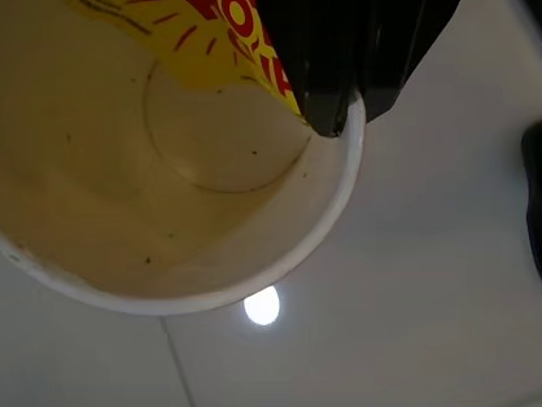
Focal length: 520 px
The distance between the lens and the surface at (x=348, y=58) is 7.5 centimetres.
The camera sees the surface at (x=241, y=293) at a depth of 9.2 centimetres.
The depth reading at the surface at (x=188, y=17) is 12.7 centimetres.
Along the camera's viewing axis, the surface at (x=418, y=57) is 7.6 centimetres out.
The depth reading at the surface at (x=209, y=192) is 16.5 centimetres.
